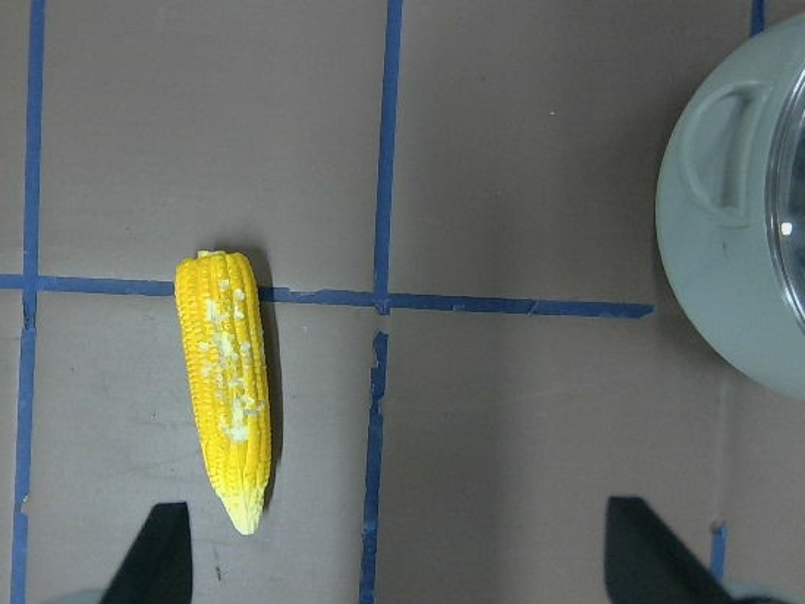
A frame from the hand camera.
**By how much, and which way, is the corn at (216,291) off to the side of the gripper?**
90mm to the left

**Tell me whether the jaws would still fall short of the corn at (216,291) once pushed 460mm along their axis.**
No

